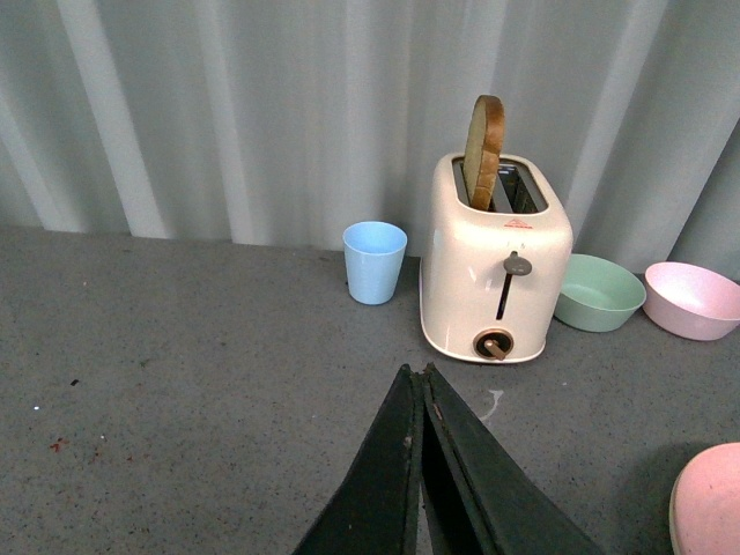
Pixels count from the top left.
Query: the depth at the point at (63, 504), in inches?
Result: roughly 14.0 in
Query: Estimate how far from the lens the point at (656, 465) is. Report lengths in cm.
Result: roughly 41.0 cm
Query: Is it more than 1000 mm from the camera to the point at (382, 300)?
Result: no
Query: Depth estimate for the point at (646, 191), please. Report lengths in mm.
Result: roughly 600 mm
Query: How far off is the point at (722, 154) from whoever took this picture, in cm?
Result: roughly 57.8 cm
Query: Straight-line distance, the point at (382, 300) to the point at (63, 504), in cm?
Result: roughly 37.3 cm
